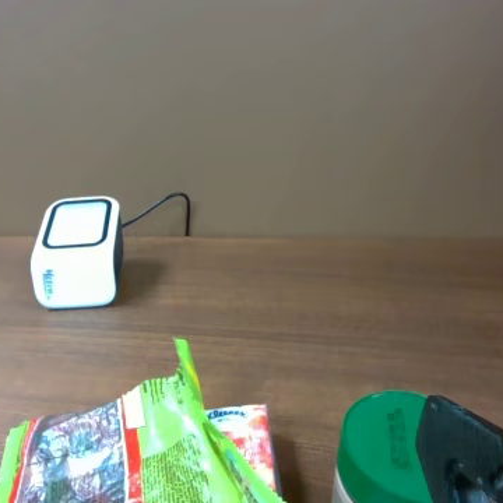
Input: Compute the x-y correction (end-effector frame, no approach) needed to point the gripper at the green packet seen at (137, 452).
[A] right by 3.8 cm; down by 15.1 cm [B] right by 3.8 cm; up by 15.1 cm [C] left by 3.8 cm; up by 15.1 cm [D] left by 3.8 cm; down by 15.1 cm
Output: D
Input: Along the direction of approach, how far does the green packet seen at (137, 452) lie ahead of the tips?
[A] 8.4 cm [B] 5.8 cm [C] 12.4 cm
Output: C
